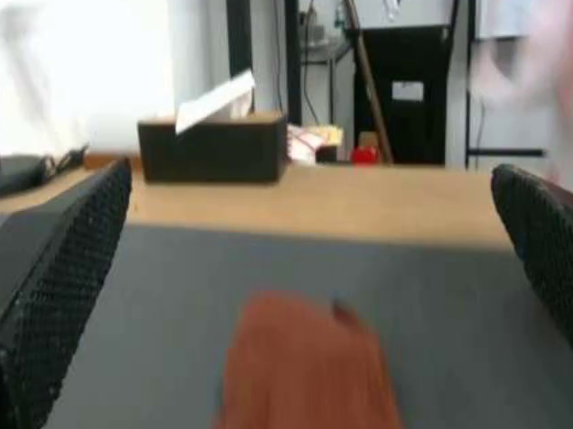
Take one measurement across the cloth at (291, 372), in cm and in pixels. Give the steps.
True size ≈ 10.5 cm
Edge pixels: (225, 372), (386, 372)
Apparent size = 386 - 225 = 161 px
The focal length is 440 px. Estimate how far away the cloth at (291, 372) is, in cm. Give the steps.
Distance = focal length * true size / apparent size = 440 * 10.5 / 161 = 28.7 cm
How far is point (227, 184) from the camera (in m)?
0.722
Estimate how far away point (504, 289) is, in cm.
41.1
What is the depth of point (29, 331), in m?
0.073
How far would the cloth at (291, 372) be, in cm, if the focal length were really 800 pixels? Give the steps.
Distance = focal length * true size / apparent size = 800 * 10.5 / 161 = 52.2 cm
